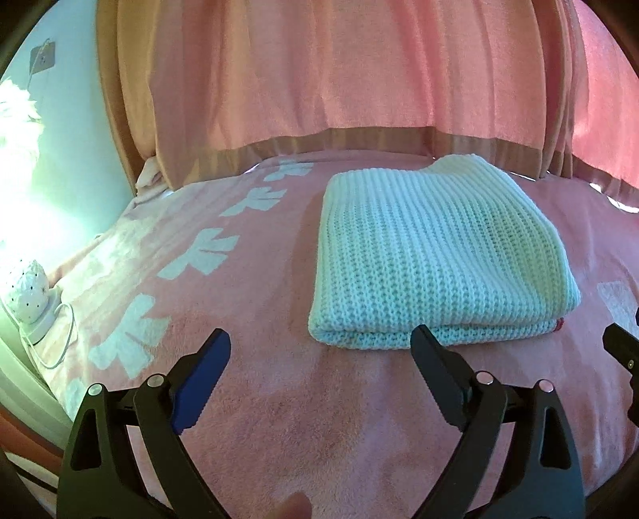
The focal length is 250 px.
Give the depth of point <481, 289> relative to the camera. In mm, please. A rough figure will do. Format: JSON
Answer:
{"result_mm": 128}
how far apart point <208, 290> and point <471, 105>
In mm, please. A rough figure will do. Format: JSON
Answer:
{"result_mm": 555}
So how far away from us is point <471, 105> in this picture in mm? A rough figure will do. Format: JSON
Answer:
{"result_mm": 345}
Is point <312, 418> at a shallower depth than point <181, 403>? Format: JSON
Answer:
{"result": false}
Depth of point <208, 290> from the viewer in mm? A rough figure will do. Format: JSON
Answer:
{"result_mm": 232}
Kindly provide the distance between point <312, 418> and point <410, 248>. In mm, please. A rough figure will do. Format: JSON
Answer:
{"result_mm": 123}
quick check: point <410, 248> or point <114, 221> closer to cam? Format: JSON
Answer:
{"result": "point <410, 248>"}
